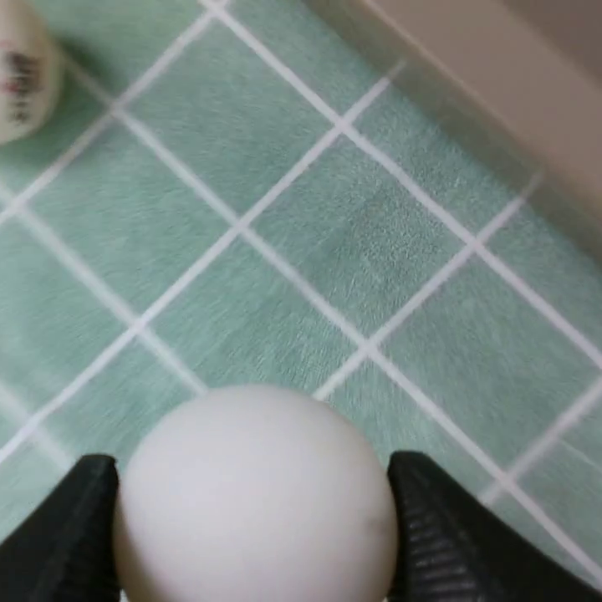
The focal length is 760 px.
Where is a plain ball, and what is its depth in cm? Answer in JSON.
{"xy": [255, 521], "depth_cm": 9.6}
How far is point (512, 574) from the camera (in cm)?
7.9
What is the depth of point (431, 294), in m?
0.196
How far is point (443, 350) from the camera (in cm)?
19.5
